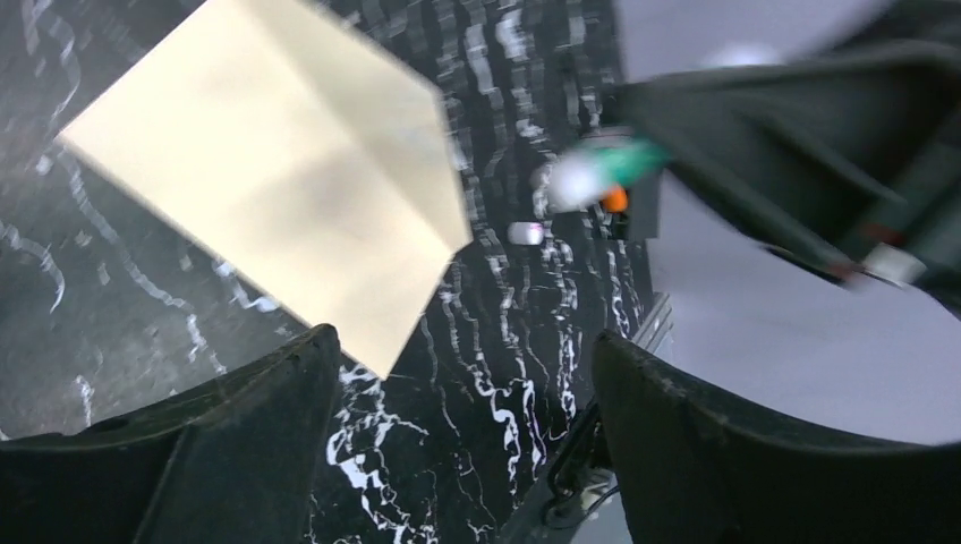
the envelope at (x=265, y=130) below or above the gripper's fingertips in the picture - above
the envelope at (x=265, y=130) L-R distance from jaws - 10.8 cm left
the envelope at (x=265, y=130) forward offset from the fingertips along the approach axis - 14.5 cm
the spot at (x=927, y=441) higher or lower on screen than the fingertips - lower
